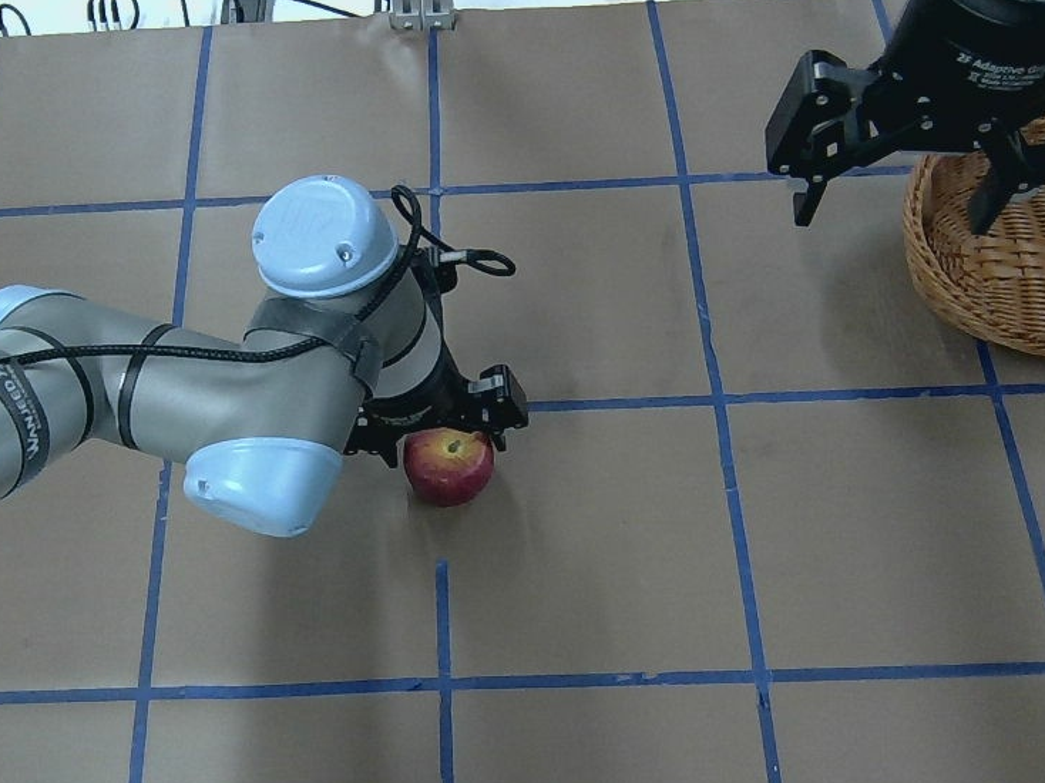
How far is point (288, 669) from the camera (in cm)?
79.7
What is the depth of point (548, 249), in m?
0.947
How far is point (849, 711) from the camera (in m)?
0.762
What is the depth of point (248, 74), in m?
1.052
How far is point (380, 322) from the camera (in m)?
0.560
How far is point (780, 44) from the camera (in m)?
1.036
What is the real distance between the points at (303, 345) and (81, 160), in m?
0.616
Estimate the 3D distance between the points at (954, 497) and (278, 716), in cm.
58.3
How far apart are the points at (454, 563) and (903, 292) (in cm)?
48.2
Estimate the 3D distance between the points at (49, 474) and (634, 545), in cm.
51.0
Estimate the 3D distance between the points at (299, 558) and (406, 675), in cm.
13.2
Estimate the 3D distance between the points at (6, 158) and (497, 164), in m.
0.509
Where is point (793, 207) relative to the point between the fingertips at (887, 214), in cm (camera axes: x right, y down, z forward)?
-5.4, -0.3, -0.5
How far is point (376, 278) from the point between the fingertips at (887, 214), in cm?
28.4
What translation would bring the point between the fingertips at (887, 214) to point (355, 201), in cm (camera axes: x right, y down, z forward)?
-29.2, -0.5, -1.1
